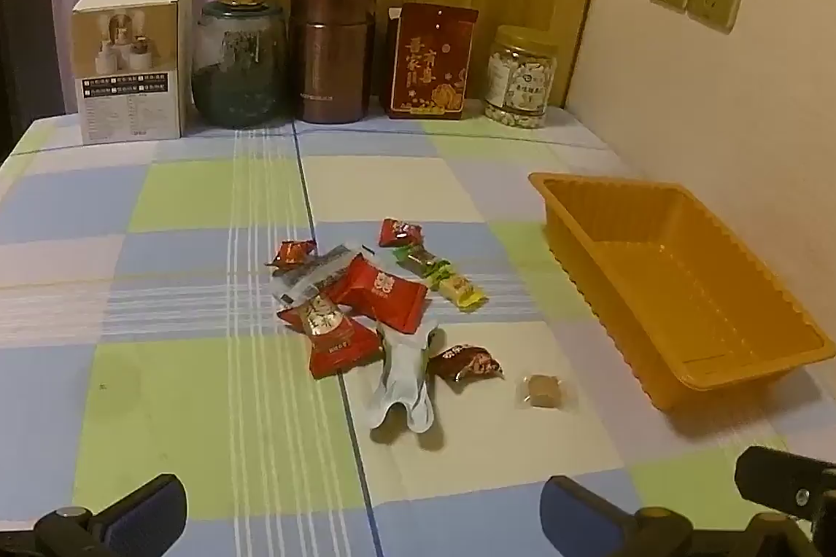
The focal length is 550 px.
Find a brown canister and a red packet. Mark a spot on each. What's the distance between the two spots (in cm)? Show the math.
Brown canister: at (332, 9), depth: about 57.2 cm
Red packet: at (397, 302), depth: about 40.2 cm
Gap in the image plane: about 38.4 cm
Depth gap = 57.2 - 40.2 = 17.0 cm
Distance = sqrt(gap in the image plane^2 + depth gap^2) = sqrt(38.4^2 + 17.0^2) = 42.0 cm
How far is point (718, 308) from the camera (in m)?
0.459
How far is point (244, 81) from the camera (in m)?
0.604
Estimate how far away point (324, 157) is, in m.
0.602
